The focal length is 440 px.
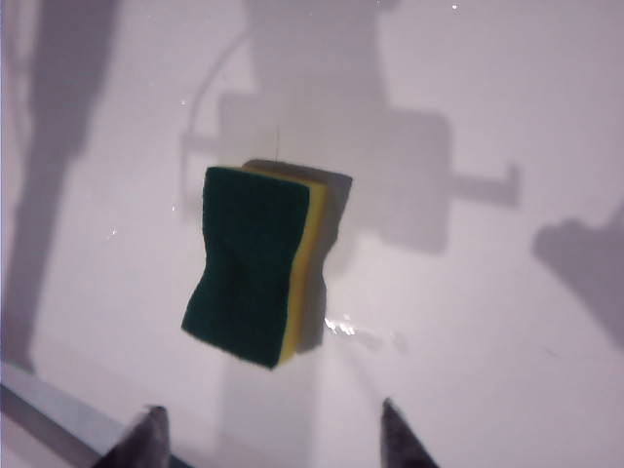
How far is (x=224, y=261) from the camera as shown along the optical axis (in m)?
0.24

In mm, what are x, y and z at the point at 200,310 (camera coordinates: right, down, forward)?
(-65, 43, 248)

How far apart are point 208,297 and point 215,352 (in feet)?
0.18

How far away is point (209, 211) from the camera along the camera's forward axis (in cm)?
24.1

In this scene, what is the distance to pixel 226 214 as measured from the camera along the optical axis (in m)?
0.23

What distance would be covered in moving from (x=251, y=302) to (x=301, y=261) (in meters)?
0.03

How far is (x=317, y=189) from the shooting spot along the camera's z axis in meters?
0.23

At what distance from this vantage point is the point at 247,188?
0.747ft

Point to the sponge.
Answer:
[255, 266]

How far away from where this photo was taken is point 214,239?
241mm

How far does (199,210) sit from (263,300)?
0.09 meters

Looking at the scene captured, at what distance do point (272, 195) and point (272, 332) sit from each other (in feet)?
0.23

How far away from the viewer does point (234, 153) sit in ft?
0.90

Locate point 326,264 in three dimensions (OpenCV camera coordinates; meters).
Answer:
(0.005, 0.018, 0.249)

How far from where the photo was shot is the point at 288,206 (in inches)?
8.63
